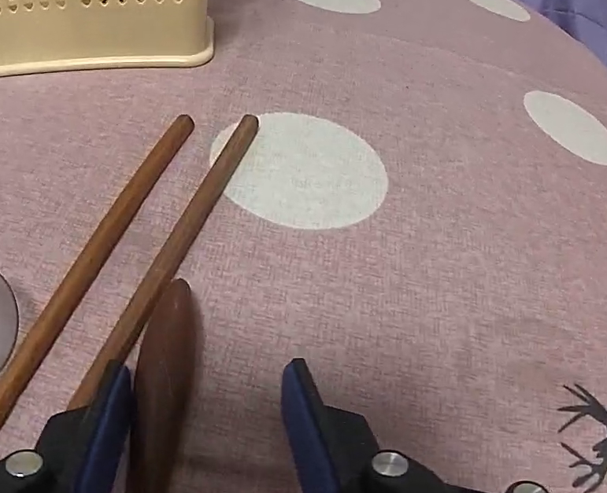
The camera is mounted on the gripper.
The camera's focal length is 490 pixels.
Work out how far the surface at (458, 316) is from the camera's viewpoint. 15.5 centimetres.
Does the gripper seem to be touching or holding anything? Not gripping anything, though its left finger is close to or touching a dark brown wooden piece.
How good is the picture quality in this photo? The image is a little soft but evenly lit, and the main objects are easy to make out.
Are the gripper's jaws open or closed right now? They are open.
Give the depth of the spot at (162, 373) relative to the camera. 11.9 centimetres.
